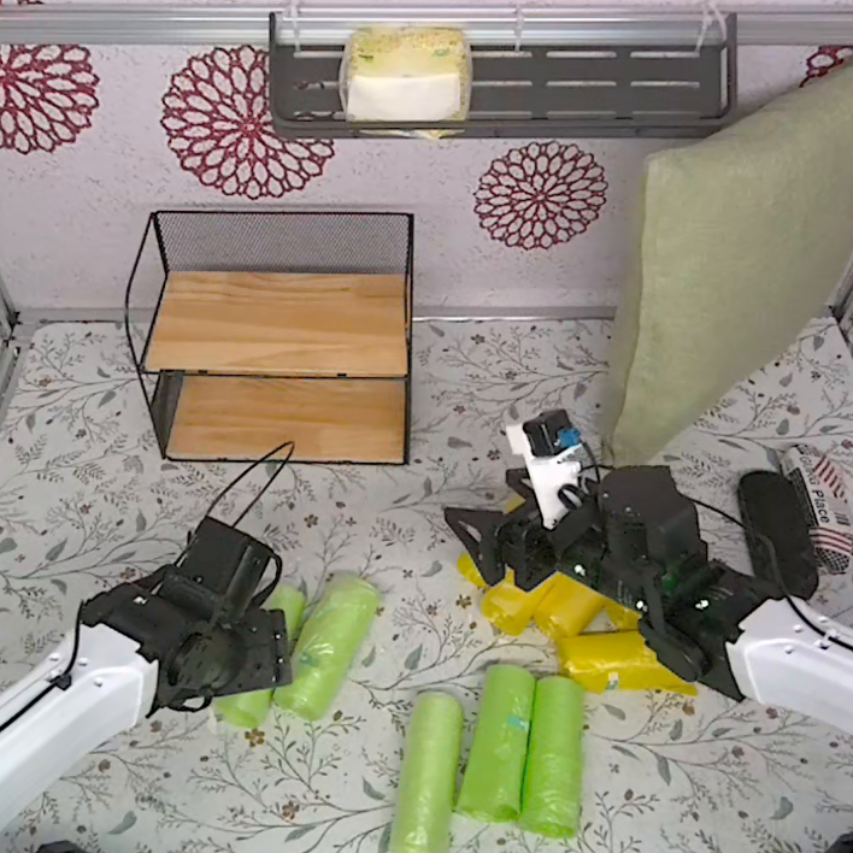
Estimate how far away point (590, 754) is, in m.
0.864
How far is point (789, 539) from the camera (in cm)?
99.5
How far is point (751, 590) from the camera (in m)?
0.641
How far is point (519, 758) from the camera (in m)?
0.820
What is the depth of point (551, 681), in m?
0.873
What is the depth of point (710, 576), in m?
0.681
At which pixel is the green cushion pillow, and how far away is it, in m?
(748, 222), 0.859 m
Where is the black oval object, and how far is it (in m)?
(784, 498), 1.024 m
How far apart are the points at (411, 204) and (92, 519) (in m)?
0.552
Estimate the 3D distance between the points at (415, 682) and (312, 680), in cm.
10.7
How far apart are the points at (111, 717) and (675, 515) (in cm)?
39.8
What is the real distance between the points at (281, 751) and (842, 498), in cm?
68.2
